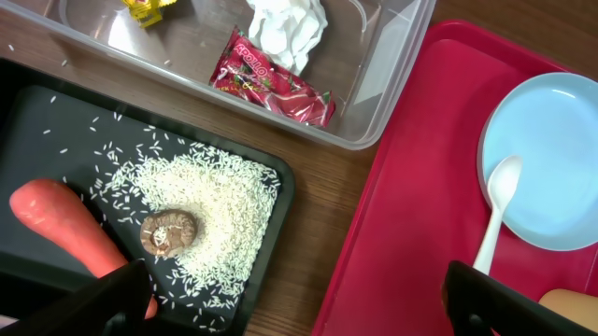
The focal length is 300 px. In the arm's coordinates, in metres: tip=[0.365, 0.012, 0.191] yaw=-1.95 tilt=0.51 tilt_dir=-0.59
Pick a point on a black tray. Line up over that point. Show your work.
Black tray: at (44, 274)
Where the gripper would land: (273, 212)
Error right in the picture ~ -0.201 m
Error up in the picture ~ -0.057 m
Picture right, in the arm's axes = (cos(yaw), sin(yaw)) = (cos(-1.95), sin(-1.95)) = (-0.370, -0.929)
Picture up, in the arm's axes = (-sin(yaw), cos(yaw)) = (0.929, -0.370)
Move = error right * picture right + error up * picture up = -0.201 * (-0.370, -0.929) + (-0.057) * (0.929, -0.370) = (0.021, 0.208) m
Goal = tip + move = (0.365, 0.012) + (0.021, 0.208) = (0.386, 0.220) m
Distance to move = sqrt(0.021**2 + 0.208**2) = 0.209 m
Already lined up (within 0.02 m)? 0.209 >= 0.02, so no
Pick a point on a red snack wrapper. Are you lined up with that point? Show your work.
Red snack wrapper: at (248, 76)
Where the gripper would land: (273, 212)
Error right in the picture ~ -0.025 m
Error up in the picture ~ 0.118 m
Picture right, in the arm's axes = (cos(yaw), sin(yaw)) = (cos(-1.95), sin(-1.95)) = (-0.370, -0.929)
Picture up, in the arm's axes = (-sin(yaw), cos(yaw)) = (0.929, -0.370)
Move = error right * picture right + error up * picture up = -0.025 * (-0.370, -0.929) + 0.118 * (0.929, -0.370) = (0.119, -0.020) m
Goal = tip + move = (0.365, 0.012) + (0.119, -0.020) = (0.484, -0.008) m
Distance to move = sqrt(0.119**2 + (-0.020)**2) = 0.121 m
Lined up (within 0.02 m)? 0.121 >= 0.02, so no
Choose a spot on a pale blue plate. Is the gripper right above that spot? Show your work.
Pale blue plate: at (543, 124)
Where the gripper would land: (273, 212)
Error right in the picture ~ 0.294 m
Error up in the picture ~ 0.095 m
Picture right, in the arm's axes = (cos(yaw), sin(yaw)) = (cos(-1.95), sin(-1.95)) = (-0.370, -0.929)
Picture up, in the arm's axes = (-sin(yaw), cos(yaw)) = (0.929, -0.370)
Move = error right * picture right + error up * picture up = 0.294 * (-0.370, -0.929) + 0.095 * (0.929, -0.370) = (-0.021, -0.308) m
Goal = tip + move = (0.365, 0.012) + (-0.021, -0.308) = (0.344, -0.296) m
Distance to move = sqrt((-0.021)**2 + (-0.308)**2) = 0.309 m
Lined up (within 0.02 m)? 0.309 >= 0.02, so no
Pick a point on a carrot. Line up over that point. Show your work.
Carrot: at (49, 208)
Where the gripper would land: (273, 212)
Error right in the picture ~ -0.185 m
Error up in the picture ~ 0.004 m
Picture right, in the arm's axes = (cos(yaw), sin(yaw)) = (cos(-1.95), sin(-1.95)) = (-0.370, -0.929)
Picture up, in the arm's axes = (-sin(yaw), cos(yaw)) = (0.929, -0.370)
Move = error right * picture right + error up * picture up = -0.185 * (-0.370, -0.929) + 0.004 * (0.929, -0.370) = (0.072, 0.170) m
Goal = tip + move = (0.365, 0.012) + (0.072, 0.170) = (0.437, 0.182) m
Distance to move = sqrt(0.072**2 + 0.170**2) = 0.185 m
Already lined up (within 0.02 m)? 0.185 >= 0.02, so no
